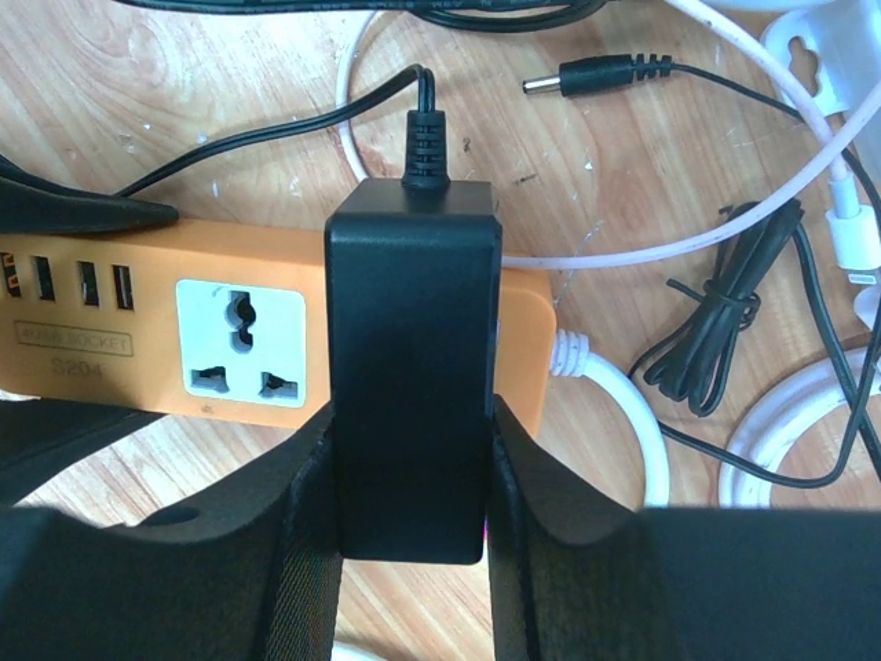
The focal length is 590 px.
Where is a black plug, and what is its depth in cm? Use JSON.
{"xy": [595, 75], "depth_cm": 14.7}
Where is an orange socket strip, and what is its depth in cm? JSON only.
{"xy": [68, 299], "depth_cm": 15.5}
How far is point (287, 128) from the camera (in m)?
0.162
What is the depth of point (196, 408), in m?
0.165
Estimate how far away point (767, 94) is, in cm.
15.0
